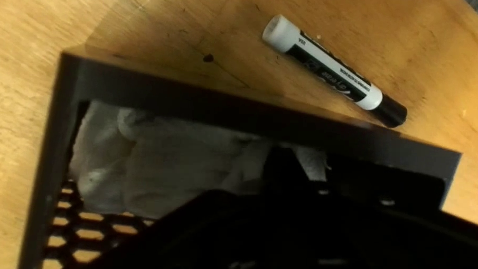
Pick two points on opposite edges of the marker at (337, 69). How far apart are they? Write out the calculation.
Actual span ≈ 1.6 cm
Edges: (328, 83), (343, 62)
Span in the image = √((343 − 328)² + (83 − 62)²) = 26 px
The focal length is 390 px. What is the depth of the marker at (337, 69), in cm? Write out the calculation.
Depth = focal length × actual span ÷ span in the image = 390 × 1.6 ÷ 26 = 24.0 cm
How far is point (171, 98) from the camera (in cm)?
10.4
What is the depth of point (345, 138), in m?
0.12
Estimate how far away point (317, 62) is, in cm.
24.0
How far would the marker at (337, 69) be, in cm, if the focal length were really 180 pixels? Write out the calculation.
Depth = focal length × actual span ÷ span in the image = 180 × 1.6 ÷ 26 = 11.1 cm
